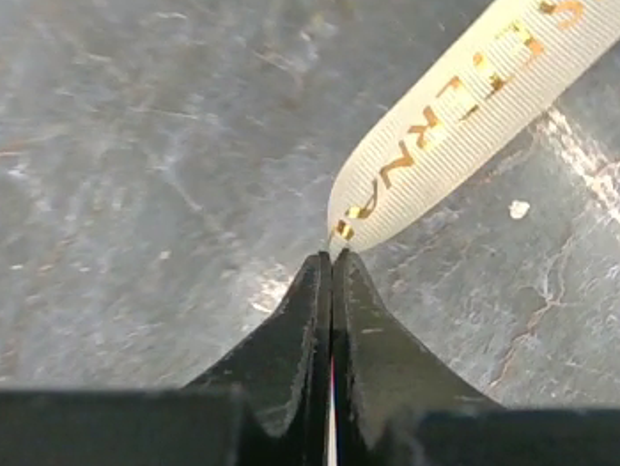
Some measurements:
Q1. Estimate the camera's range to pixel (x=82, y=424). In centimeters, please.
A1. 3.5 centimeters

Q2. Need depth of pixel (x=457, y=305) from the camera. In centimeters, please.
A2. 25.9 centimeters

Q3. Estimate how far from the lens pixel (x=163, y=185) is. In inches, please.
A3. 10.8 inches

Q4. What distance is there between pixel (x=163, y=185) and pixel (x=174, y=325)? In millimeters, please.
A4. 55 millimeters

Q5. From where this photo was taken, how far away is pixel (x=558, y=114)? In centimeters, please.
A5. 24.5 centimeters

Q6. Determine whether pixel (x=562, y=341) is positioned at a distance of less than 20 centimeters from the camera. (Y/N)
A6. N

